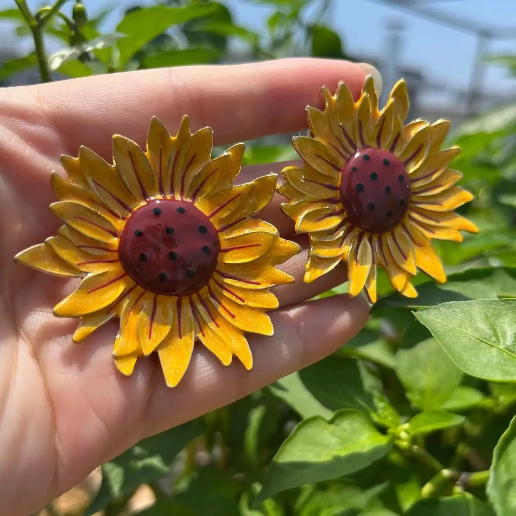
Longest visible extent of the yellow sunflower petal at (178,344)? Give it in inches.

0.8

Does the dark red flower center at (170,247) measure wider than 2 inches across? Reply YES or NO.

NO.

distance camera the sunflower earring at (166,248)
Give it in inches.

6.7

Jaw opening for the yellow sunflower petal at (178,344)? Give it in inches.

0.3

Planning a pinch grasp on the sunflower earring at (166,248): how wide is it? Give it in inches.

2.3

